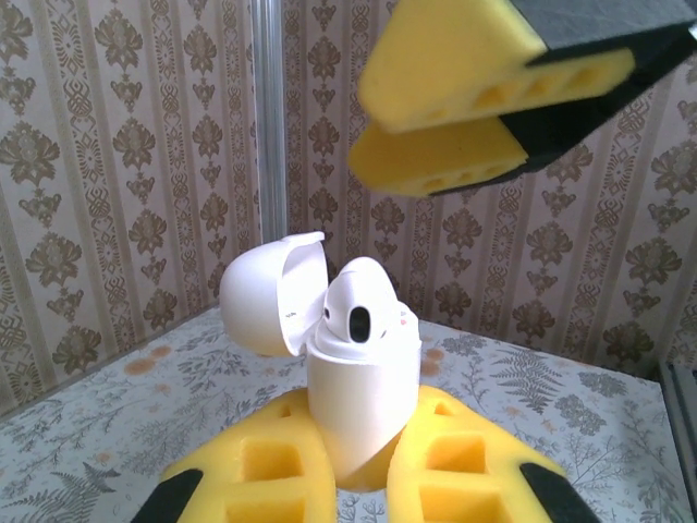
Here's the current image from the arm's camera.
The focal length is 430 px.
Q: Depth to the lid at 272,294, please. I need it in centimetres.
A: about 7.0 centimetres
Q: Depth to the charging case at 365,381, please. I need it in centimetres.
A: about 6.8 centimetres
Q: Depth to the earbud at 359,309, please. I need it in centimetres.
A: about 7.1 centimetres
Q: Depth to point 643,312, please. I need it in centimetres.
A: about 63.8 centimetres
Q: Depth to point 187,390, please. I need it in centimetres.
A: about 55.7 centimetres
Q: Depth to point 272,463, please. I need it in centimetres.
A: about 7.0 centimetres
